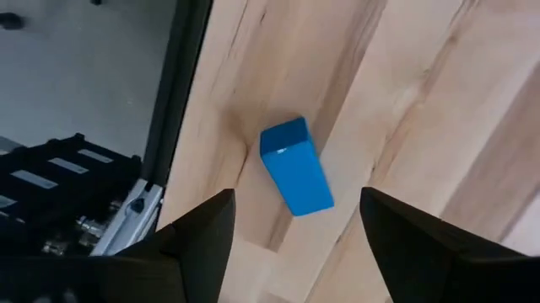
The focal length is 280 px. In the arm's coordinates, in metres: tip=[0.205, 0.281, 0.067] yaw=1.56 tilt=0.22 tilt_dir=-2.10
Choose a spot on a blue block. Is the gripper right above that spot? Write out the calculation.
Blue block: at (294, 167)
Going straight down, the gripper lands at: (311, 161)
Gap right in the picture ≈ -0.010 m
Gap up in the picture ≈ -0.004 m
Picture right, in the arm's axes = (cos(yaw), sin(yaw)) = (cos(1.56), sin(1.56)) = (0.011, 1.000)
Picture up, in the arm's axes = (-sin(yaw), cos(yaw)) = (-1.000, 0.011)
Move = gap right × picture right + gap up × picture up = -0.010 × (0.011, 1.000) + (-0.004) × (-1.000, 0.011) = (0.004, -0.010) m
New position = tip + move = (0.205, 0.281) + (0.004, -0.010) = (0.209, 0.271) m
Length of the move = √(0.004² + (-0.010)²) = 0.011 m
Lined up (within 0.02 m)? 0.011 < 0.02, so yes
